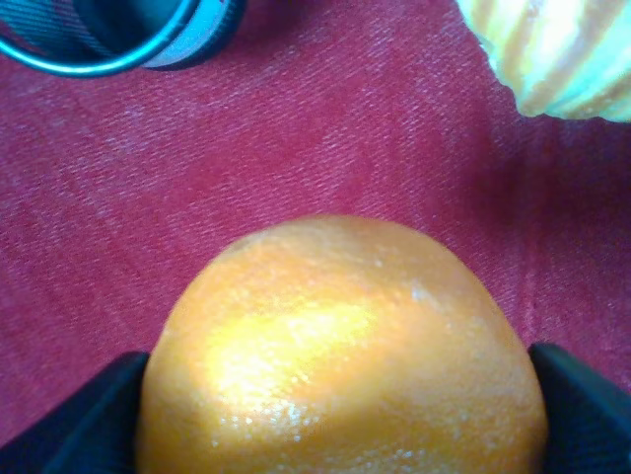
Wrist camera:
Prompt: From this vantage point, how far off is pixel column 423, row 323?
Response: about 8.5 centimetres

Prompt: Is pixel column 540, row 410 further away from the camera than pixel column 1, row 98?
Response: no

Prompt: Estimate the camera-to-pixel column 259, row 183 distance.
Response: about 29.9 centimetres

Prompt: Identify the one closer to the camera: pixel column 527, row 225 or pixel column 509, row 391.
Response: pixel column 509, row 391

